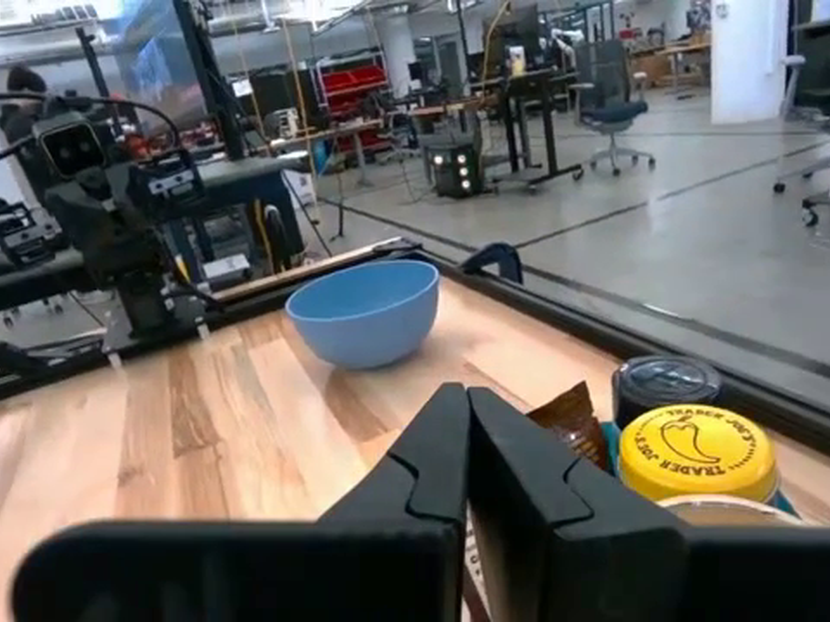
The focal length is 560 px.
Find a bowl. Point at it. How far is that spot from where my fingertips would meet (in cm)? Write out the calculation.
Where the fingertips would meet: at (470, 411), depth ≈ 10.9 cm
Bowl: at (370, 296), depth ≈ 61.6 cm
Ahead = object depth - fingertip depth = 61.6 - 10.9 = 50.7 cm
Right of the fingertips ≈ -5.9 cm
Down from the fingertips ≈ -4.0 cm
Total distance = sqrt(ahead^2 + right^2 + down^2) = sqrt(50.7^2 + (-5.9)^2 + (-4.0)^2) = 51.2 cm
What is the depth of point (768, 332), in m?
2.207
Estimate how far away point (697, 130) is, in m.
5.713
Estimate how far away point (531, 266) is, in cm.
341.6
